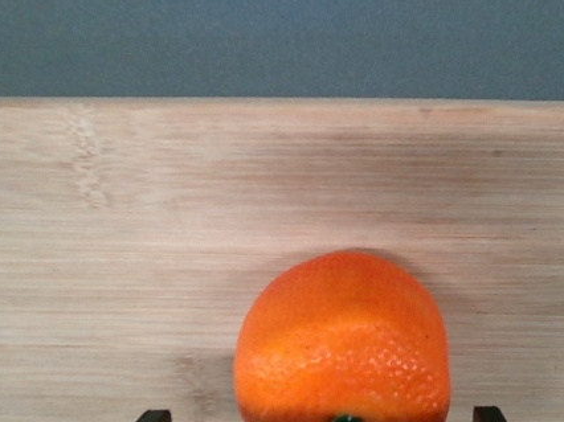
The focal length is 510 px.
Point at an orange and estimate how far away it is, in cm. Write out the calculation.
Pixel: (343, 373)
Edges: (235, 367), (448, 367)
Span in the image = 448 − 235 = 213 px
Real span ≈ 6.1 cm
Depth = focal length × real span ÷ span in the image = 510 × 6.1 ÷ 213 = 14.6 cm
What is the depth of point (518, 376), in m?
0.197
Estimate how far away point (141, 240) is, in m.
0.178
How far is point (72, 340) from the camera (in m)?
0.196
